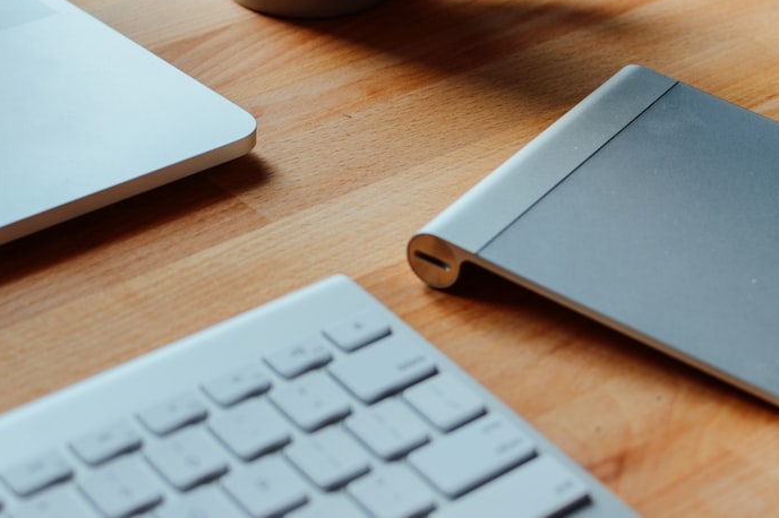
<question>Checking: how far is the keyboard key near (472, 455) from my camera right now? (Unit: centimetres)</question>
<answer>45.6 cm</answer>
